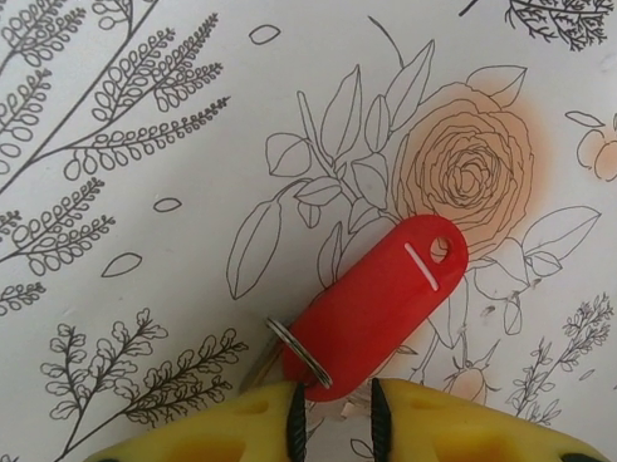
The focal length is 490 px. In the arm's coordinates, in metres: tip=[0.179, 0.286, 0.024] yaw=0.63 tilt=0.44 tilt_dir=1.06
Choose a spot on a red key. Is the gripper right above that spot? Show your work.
Red key: pixel (386, 299)
Going straight down, the gripper lands at: (326, 387)
Gap right in the image ≈ 0.014 m
Gap up in the image ≈ 0.016 m
Image right, in the arm's axes = (cos(yaw), sin(yaw)) = (cos(0.63), sin(0.63)) = (0.808, 0.589)
Image up, in the arm's axes = (-sin(yaw), cos(yaw)) = (-0.589, 0.808)
Move = gap right × image right + gap up × image up = 0.014 × (0.808, 0.589) + 0.016 × (-0.589, 0.808) = (0.002, 0.021) m
Target = tip + move = (0.179, 0.286) + (0.002, 0.021) = (0.181, 0.307) m
Distance to move = √(0.002² + 0.021²) = 0.021 m
Lined up (within 0.02 m)? 0.021 ≥ 0.02, so no
